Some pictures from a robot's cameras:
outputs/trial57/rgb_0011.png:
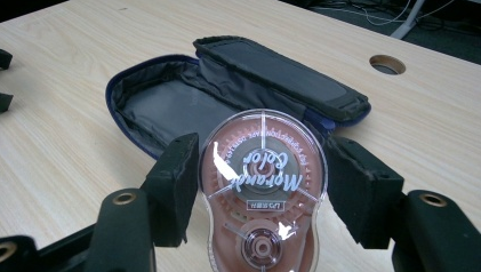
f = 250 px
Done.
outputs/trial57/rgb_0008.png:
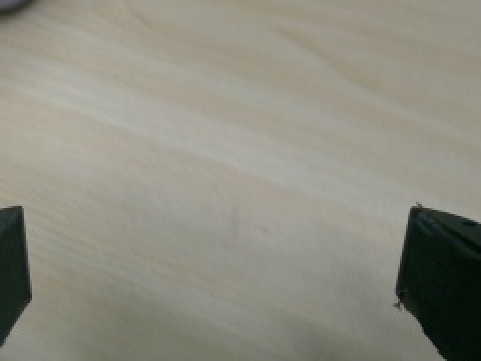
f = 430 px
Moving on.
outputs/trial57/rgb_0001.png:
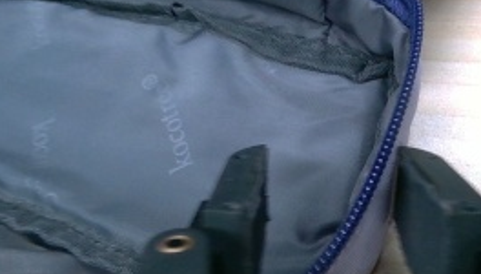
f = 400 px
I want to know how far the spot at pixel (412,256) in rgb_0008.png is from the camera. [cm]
9.3 centimetres
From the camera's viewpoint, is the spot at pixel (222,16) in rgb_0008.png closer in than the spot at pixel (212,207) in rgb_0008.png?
no
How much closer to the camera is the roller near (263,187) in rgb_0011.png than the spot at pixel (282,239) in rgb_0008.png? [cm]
4.9 centimetres
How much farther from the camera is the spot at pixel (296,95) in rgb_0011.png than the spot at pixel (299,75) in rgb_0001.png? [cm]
10.7 centimetres
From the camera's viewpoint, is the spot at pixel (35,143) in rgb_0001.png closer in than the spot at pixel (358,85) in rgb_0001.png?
no
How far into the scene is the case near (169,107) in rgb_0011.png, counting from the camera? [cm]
27.9 centimetres
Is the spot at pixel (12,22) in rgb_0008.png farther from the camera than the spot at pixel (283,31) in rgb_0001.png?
yes
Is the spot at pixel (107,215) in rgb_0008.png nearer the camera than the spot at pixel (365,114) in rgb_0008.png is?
yes
